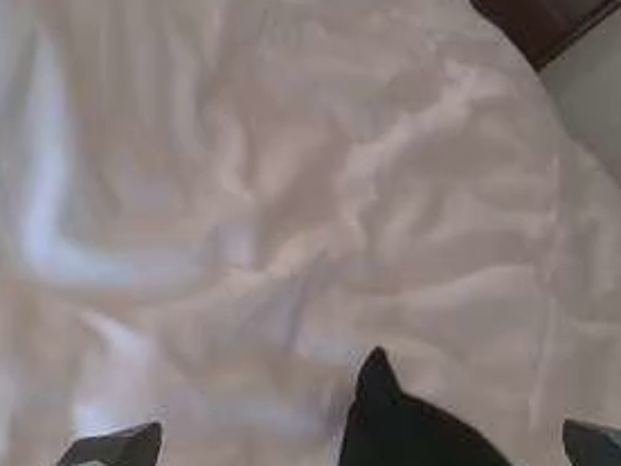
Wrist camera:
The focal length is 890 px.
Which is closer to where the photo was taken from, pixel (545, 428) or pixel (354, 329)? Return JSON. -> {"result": "pixel (354, 329)"}
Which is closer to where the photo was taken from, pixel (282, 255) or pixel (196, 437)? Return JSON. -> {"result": "pixel (196, 437)"}
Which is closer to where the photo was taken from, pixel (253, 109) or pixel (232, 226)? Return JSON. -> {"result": "pixel (232, 226)"}
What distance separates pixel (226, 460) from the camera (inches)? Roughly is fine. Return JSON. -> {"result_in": 14}
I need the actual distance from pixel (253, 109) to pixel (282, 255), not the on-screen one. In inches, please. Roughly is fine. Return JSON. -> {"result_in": 5}
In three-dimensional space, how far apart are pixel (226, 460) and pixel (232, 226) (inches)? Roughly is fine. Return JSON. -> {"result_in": 5}
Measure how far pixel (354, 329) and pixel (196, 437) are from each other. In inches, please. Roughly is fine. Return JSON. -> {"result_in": 6}
